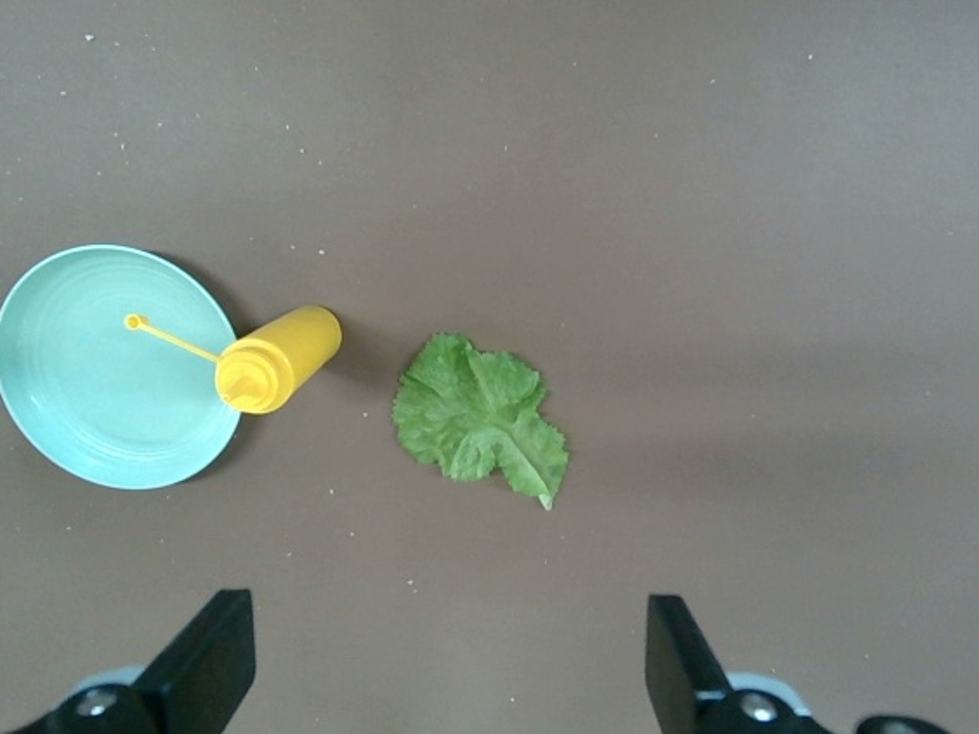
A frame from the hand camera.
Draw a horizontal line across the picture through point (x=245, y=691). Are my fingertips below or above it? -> above
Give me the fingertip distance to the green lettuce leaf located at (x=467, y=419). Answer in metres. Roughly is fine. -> ~0.38 metres
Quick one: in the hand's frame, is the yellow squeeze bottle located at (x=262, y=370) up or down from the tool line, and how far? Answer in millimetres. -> 30 millimetres up
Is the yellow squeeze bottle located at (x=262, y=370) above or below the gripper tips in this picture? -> above
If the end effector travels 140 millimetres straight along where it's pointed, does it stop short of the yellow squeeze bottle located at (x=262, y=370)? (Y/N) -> Y
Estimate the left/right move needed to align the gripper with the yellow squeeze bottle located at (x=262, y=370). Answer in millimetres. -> 127 millimetres to the left
